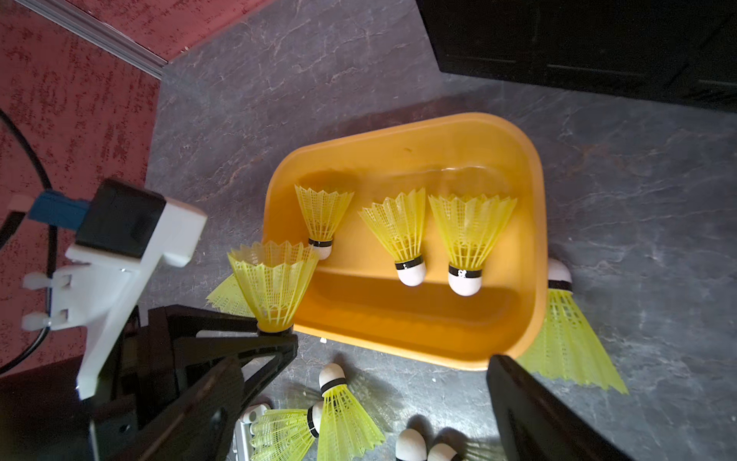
Input: In the displayed image, does the orange-yellow plastic storage box located at (461,154) lie down or up relative to the neon yellow-green plastic shuttlecock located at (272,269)?
Output: up
Input: If the gripper were moved 8 cm forward, would its fingertips stop short of the orange-yellow plastic storage box located at (461,154)? True or false?
Output: true
Input: In this photo, is the gripper on the right or the left side of the orange-yellow plastic storage box located at (461,154)?
Output: left
Input: gripper needs to line up with the neon yellow-green plastic shuttlecock — move left or right?
Output: left
